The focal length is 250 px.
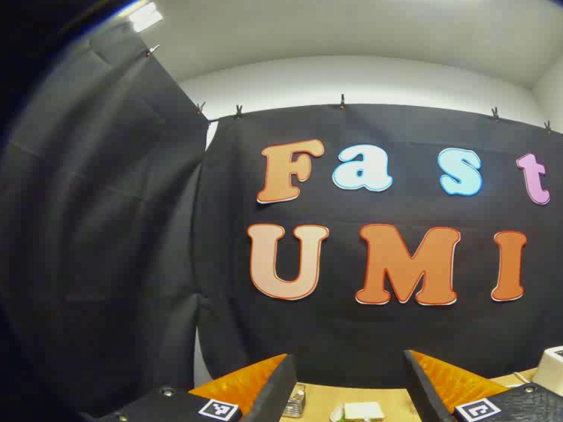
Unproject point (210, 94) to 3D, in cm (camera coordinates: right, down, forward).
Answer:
(-55.0, -90.9, 144.0)

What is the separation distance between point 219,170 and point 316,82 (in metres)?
0.778

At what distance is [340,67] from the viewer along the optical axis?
1.187 meters

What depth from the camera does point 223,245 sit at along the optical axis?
1.009 metres

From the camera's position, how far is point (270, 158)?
3.308ft

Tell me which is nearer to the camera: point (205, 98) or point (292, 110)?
point (292, 110)

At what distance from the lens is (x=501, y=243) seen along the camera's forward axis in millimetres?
557

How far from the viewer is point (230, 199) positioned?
3.417 feet

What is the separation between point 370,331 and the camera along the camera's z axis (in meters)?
0.700

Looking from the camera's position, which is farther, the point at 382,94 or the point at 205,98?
the point at 205,98

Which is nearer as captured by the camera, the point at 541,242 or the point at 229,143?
the point at 541,242

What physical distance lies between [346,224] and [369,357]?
576 millimetres

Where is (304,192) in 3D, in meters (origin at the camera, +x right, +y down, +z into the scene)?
(0.086, -0.082, 0.932)

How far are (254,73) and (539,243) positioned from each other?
1.858 m

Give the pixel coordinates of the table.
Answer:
(391,416)

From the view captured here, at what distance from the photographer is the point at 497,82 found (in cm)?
80.6

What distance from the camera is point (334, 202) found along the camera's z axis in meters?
0.882

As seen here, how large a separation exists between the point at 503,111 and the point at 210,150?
1.542 metres
